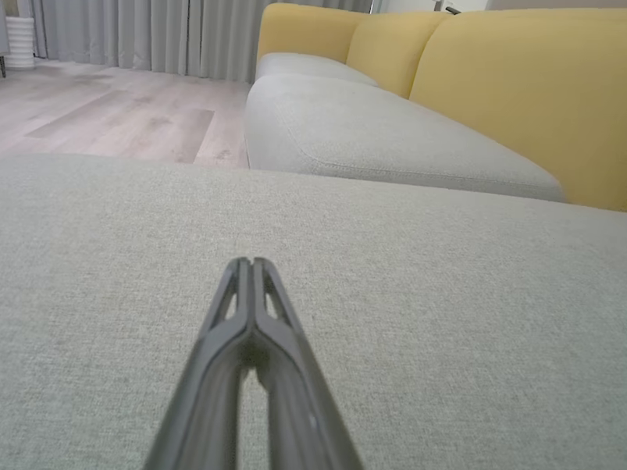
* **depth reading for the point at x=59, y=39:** 3071 millimetres
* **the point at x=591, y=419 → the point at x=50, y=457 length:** 261 millimetres
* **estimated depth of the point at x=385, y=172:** 690 millimetres
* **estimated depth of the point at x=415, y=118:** 964 millimetres
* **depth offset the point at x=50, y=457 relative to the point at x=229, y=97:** -2633 millimetres
